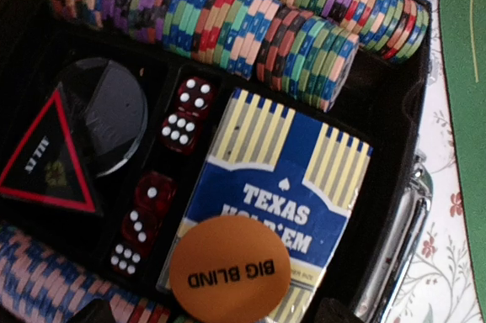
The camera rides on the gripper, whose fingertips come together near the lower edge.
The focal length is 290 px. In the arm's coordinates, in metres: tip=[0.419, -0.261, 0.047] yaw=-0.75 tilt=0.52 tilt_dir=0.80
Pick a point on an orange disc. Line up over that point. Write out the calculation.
Orange disc: at (230, 268)
Going straight down, the gripper lands at: (214, 303)
Error right in the image ≈ 0.006 m
Error up in the image ≈ 0.015 m
Image right, in the arm's axes = (cos(yaw), sin(yaw)) = (cos(-0.75), sin(-0.75)) = (0.732, -0.682)
Image up, in the arm's axes = (-sin(yaw), cos(yaw)) = (0.682, 0.732)
Move = error right × image right + error up × image up = 0.006 × (0.732, -0.682) + 0.015 × (0.682, 0.732) = (0.015, 0.007) m
Target = tip + move = (0.419, -0.261) + (0.015, 0.007) = (0.434, -0.254) m
Distance to move = √(0.015² + 0.007²) = 0.017 m
Already lined up (within 0.02 m)? 0.017 < 0.02, so yes
